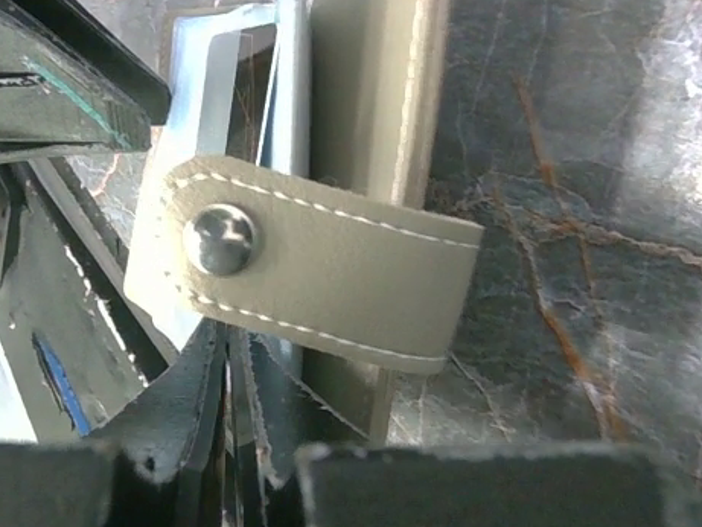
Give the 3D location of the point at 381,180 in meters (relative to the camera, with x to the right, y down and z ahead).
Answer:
(0.004, -0.013, 0.103)

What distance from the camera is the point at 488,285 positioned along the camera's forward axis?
134 mm

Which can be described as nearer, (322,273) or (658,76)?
(322,273)

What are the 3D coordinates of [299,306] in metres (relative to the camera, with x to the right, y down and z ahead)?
(-0.007, 0.006, 0.085)

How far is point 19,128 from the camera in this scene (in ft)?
0.607

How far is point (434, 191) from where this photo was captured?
0.467 feet

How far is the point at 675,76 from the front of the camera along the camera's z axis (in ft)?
0.356

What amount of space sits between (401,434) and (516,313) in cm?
4.1

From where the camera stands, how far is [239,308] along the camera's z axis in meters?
0.084

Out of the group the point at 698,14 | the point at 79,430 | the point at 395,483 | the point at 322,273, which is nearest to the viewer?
the point at 395,483

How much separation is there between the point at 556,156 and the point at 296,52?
49mm

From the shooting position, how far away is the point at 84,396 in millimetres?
291

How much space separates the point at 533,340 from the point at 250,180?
0.224ft

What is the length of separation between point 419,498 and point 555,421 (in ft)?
0.322

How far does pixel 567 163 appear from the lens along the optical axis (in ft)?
0.397

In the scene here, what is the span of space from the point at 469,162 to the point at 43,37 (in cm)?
12.1

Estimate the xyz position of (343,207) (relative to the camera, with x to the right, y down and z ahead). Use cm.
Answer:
(-0.1, -0.7, 8.4)

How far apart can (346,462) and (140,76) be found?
192 mm

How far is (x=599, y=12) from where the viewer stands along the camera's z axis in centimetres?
11.6

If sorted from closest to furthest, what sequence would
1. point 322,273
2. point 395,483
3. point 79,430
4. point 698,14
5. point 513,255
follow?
point 395,483
point 322,273
point 698,14
point 513,255
point 79,430

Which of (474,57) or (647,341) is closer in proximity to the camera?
(647,341)

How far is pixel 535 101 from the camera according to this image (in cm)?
12.5
